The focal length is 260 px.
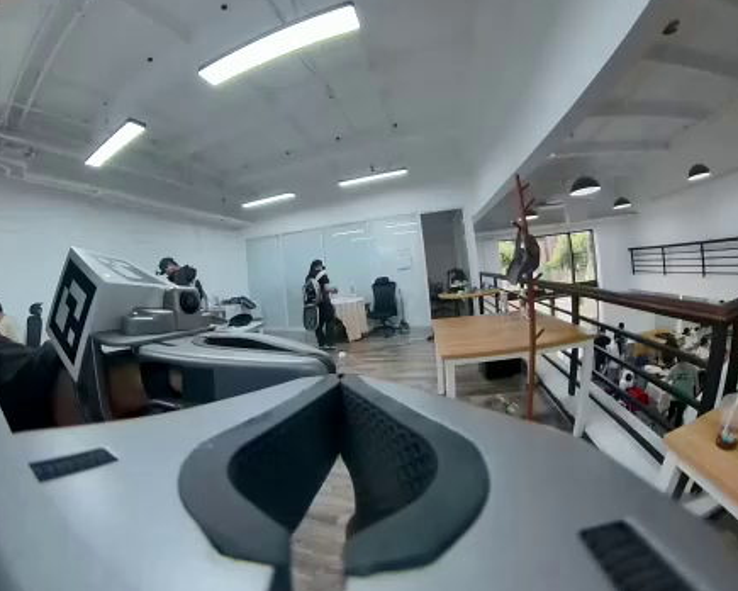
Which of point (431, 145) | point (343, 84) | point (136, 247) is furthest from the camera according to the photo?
point (431, 145)

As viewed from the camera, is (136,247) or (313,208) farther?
(313,208)

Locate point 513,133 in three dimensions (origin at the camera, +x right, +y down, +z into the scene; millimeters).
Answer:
(1491, -1568, 2118)

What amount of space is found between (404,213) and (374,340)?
8.479ft

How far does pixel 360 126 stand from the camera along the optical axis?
367.7 cm

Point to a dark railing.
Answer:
(681, 313)

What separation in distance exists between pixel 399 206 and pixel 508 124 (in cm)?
298.5

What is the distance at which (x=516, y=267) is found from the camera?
1.223m

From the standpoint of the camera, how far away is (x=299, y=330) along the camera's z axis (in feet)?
18.374

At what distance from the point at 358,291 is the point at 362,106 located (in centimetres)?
343.5

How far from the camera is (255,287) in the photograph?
19.015ft

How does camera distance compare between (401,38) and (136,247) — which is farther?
(136,247)

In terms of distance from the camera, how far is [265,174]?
4.552 metres

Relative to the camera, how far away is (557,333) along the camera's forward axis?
4.872 feet

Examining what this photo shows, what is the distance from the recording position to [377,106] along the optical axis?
3.152 metres

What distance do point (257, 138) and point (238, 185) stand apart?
1908 mm

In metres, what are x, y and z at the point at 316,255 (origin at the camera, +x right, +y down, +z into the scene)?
(-1.140, -0.857, 5.440)

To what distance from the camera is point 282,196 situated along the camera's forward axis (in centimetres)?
428.9
